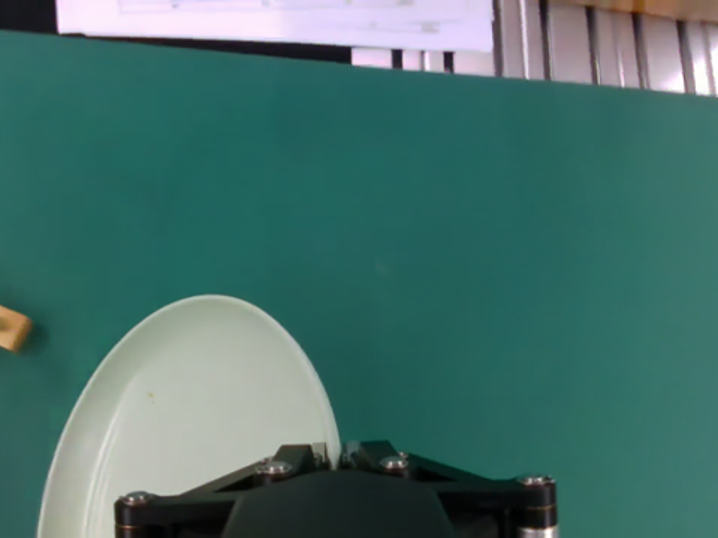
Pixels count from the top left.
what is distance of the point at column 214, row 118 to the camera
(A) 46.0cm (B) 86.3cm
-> A
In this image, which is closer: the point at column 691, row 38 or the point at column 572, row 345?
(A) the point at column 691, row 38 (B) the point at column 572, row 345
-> B
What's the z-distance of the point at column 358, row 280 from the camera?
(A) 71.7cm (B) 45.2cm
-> B
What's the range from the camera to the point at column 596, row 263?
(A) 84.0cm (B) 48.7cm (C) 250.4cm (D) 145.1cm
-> B
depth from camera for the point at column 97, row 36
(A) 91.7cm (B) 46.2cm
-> B
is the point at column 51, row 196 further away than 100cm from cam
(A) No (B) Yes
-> A
